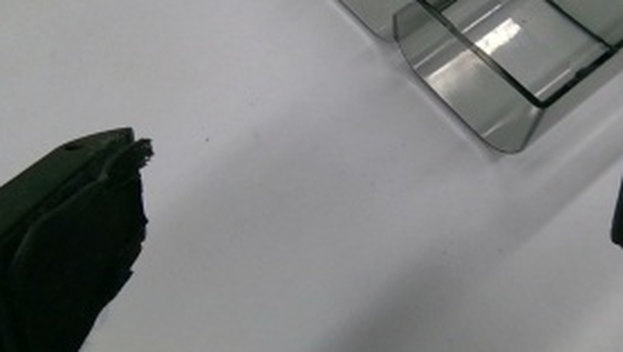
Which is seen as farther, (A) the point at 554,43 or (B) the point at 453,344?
(A) the point at 554,43

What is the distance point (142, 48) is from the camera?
0.696 ft

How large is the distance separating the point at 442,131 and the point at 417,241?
41 millimetres

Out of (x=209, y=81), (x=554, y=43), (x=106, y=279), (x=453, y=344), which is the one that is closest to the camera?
(x=106, y=279)

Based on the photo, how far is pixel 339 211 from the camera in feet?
0.557

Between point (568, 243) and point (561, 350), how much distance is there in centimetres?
3.3

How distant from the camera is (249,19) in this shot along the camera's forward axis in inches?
8.14

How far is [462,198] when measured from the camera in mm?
163

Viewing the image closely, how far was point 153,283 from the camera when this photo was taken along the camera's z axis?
0.173 metres

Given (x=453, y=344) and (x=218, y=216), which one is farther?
(x=218, y=216)

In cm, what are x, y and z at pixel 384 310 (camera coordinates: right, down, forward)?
(2.3, 4.2, 15.6)

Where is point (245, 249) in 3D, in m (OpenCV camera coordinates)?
(-0.022, 0.025, 0.172)

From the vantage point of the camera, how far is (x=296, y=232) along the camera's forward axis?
17.0cm

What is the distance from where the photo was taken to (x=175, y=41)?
0.210 metres

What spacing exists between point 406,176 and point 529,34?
74 mm

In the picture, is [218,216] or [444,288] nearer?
[444,288]

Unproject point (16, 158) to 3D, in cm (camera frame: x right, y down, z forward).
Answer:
(-11.8, -0.8, 20.3)

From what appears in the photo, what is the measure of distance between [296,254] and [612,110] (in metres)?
0.121

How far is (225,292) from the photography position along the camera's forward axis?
0.550 feet

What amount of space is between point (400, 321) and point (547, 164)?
7.3 centimetres

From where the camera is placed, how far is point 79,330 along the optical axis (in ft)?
0.247

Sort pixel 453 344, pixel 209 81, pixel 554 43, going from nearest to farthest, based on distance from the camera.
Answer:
pixel 453 344
pixel 554 43
pixel 209 81

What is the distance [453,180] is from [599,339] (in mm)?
64
